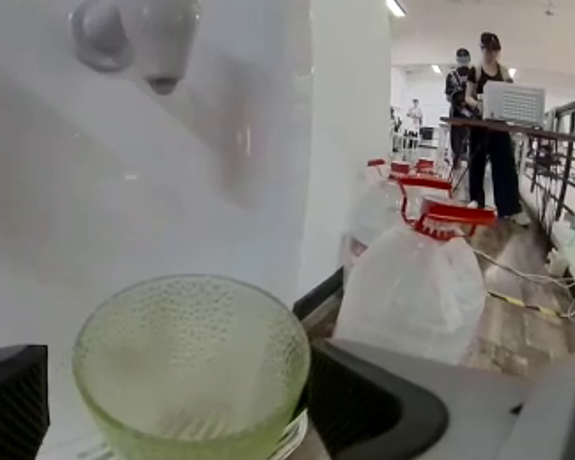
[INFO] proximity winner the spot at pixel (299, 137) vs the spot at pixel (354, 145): The spot at pixel (299, 137).
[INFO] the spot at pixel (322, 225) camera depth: 85.8 cm.
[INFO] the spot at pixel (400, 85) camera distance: 607.2 cm.
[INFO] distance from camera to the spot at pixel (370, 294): 47.8 cm.
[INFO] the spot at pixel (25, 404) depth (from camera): 4.6 cm.
